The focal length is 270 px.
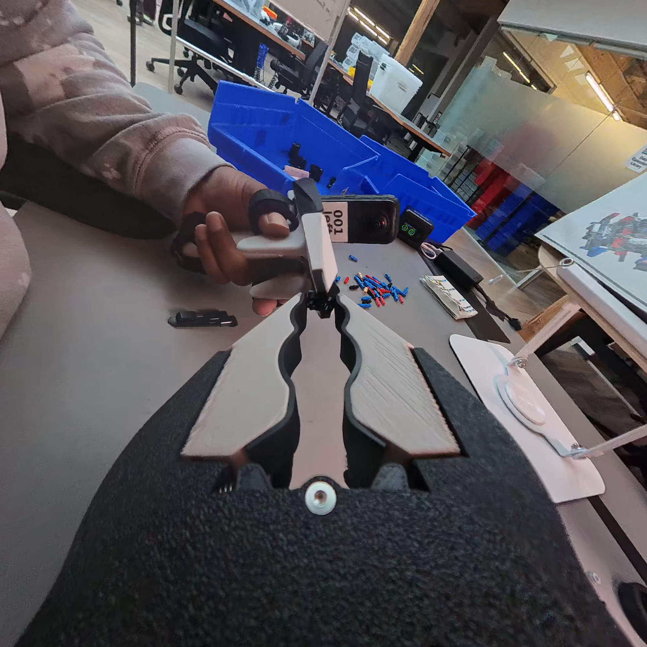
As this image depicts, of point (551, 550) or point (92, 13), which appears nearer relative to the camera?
point (551, 550)

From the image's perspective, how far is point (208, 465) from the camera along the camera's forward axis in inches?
2.39

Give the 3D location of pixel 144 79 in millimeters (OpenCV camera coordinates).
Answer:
(-1510, -2057, 2284)

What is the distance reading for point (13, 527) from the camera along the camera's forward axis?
122mm

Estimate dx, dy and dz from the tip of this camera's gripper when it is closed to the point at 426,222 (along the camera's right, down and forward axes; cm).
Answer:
(22.0, -20.0, 42.5)

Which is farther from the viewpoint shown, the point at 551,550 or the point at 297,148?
the point at 297,148

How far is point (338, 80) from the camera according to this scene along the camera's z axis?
448.5 centimetres

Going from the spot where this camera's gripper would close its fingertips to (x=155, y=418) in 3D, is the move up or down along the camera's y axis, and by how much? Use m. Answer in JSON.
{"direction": "down", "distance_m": 0.039}

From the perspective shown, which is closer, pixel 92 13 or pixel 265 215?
pixel 265 215

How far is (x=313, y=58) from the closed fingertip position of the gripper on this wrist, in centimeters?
435.2

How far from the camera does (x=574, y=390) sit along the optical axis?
232.4 centimetres

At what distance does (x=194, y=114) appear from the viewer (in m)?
0.534

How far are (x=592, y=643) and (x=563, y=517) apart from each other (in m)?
0.363

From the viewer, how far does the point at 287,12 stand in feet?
5.712

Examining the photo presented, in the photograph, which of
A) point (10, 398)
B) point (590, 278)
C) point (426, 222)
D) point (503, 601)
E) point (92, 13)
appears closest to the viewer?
point (503, 601)

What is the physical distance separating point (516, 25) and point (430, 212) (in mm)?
6324

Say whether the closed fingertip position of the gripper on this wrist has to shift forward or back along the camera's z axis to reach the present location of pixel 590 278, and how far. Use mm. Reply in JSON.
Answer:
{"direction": "forward", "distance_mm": 144}

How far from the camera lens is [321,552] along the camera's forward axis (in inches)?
1.77

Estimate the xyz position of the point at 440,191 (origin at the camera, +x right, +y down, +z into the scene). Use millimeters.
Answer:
(340, -383, 786)

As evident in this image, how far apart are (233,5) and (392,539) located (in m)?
3.028

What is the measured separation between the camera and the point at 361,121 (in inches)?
123.41

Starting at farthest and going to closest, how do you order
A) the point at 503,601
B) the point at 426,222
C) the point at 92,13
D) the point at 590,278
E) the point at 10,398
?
the point at 92,13
the point at 426,222
the point at 590,278
the point at 10,398
the point at 503,601

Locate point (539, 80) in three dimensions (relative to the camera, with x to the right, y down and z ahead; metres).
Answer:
(3.089, -3.470, 3.879)

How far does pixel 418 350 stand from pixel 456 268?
0.576m

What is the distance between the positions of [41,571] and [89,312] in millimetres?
148

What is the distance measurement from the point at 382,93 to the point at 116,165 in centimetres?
476.5

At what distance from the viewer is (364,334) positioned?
0.103 meters
